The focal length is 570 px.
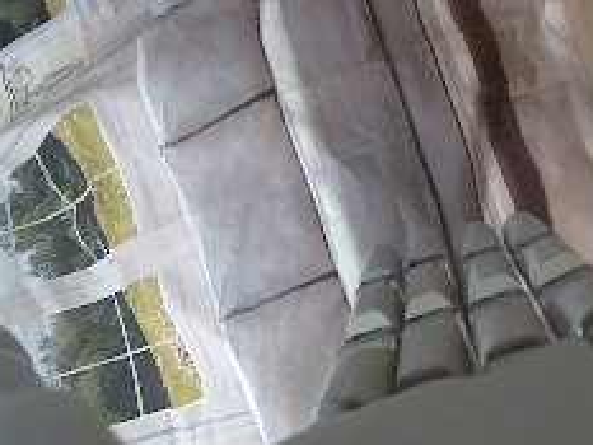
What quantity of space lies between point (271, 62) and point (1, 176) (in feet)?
1.313

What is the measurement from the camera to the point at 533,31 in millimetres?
580

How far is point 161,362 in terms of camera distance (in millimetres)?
679

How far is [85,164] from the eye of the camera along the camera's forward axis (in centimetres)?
68.8

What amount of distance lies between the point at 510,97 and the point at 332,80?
0.608 ft

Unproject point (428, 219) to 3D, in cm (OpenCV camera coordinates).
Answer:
(13.7, -0.2, 56.7)

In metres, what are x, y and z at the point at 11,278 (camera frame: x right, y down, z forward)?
(-0.359, 0.068, 0.786)

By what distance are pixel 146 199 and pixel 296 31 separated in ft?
0.771

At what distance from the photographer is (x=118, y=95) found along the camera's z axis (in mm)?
661

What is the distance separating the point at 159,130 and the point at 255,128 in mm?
112

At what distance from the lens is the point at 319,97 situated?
586mm

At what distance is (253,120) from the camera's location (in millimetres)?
606

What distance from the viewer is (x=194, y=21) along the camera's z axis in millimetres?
647

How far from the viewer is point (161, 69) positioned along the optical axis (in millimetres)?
644

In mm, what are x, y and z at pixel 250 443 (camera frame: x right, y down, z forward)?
(-45, 218, 613)

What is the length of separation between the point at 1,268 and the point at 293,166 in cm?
43.8

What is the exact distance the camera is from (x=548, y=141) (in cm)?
56.3

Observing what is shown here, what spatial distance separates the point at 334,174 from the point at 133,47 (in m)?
0.276
